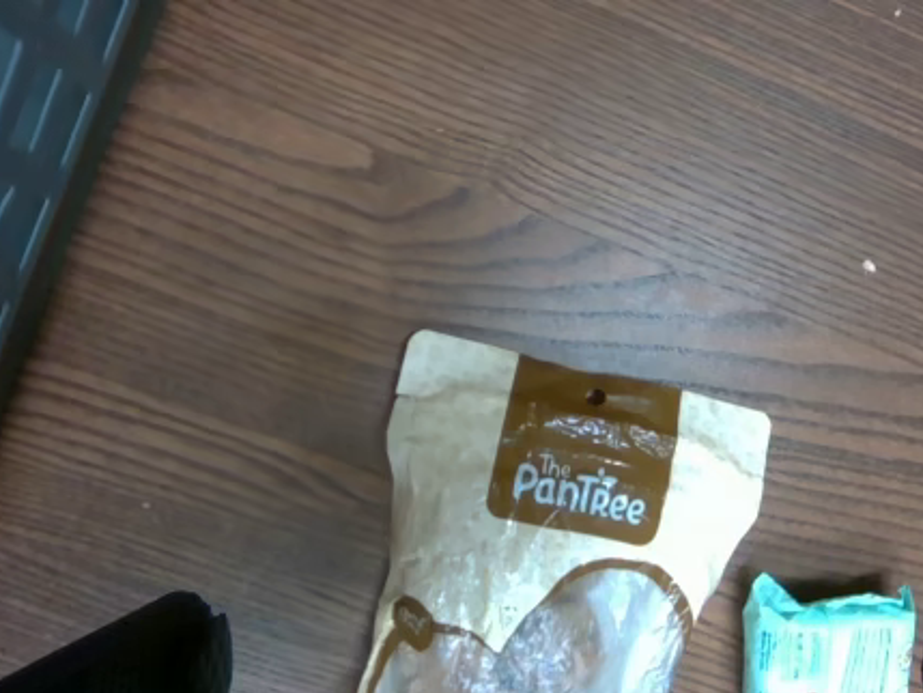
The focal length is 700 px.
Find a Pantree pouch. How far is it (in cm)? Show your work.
Location: (579, 476)
Edge pixels: (393, 555), (695, 613)
Span in pixels = √((695 - 393)² + (613 - 555)²) = 308 px
True span ≈ 12.6 cm
Distance = focal length · true span / span in pixels = 700 · 12.6 / 308 = 28.6 cm
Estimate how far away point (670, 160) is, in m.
0.296
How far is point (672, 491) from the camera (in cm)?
28.0
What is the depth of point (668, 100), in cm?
29.5
